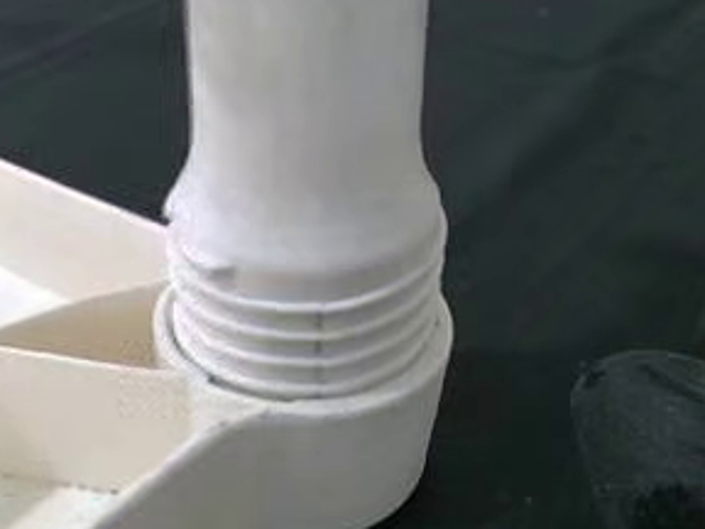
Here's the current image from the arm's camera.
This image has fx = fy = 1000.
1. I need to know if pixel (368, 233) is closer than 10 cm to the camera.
no
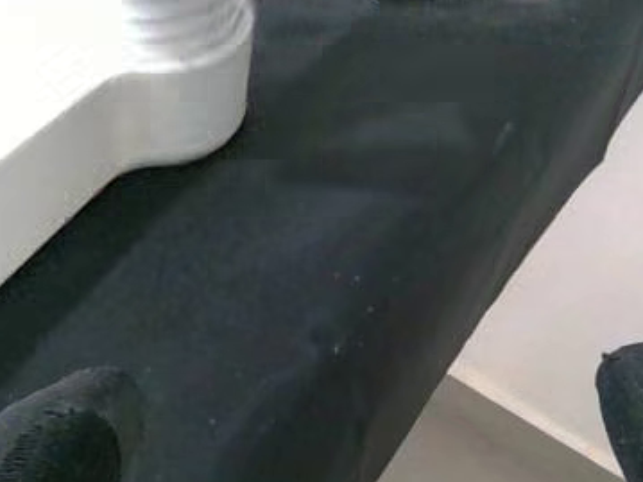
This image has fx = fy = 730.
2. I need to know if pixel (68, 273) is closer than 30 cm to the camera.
yes
